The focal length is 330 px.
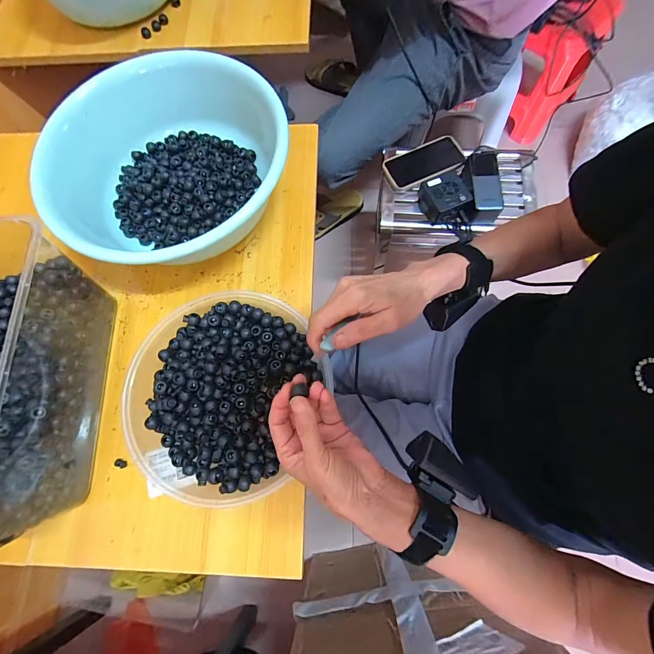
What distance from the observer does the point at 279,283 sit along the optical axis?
0.43 metres

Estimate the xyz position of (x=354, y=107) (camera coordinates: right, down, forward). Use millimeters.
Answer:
(60, -478, 716)

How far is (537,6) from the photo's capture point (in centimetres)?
59.1

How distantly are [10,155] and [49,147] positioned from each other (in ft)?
0.69

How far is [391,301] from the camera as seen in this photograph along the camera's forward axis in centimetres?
29.2

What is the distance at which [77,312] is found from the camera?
0.36 meters

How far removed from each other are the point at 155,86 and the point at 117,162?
4.58 inches

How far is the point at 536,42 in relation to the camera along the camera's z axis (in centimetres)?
88.0

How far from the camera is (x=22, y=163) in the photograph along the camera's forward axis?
520 mm

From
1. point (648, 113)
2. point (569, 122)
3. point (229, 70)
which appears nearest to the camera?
point (229, 70)

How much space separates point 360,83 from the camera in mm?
726

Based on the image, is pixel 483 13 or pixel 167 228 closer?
pixel 167 228

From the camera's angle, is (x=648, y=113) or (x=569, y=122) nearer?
(x=648, y=113)

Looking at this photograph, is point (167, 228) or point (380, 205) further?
point (380, 205)

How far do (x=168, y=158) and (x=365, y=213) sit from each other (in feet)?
2.12

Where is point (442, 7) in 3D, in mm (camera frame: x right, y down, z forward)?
(215, -597, 614)

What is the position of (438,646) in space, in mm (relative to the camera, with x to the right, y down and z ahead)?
(140, 402, 413)

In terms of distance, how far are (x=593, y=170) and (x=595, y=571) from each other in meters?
0.35

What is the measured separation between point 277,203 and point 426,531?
0.43m

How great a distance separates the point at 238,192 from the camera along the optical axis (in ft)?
1.52

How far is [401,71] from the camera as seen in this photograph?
26.89 inches

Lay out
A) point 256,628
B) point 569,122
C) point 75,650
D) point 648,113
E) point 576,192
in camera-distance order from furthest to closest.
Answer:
1. point 569,122
2. point 648,113
3. point 75,650
4. point 256,628
5. point 576,192

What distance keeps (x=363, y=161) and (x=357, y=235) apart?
10.89 inches
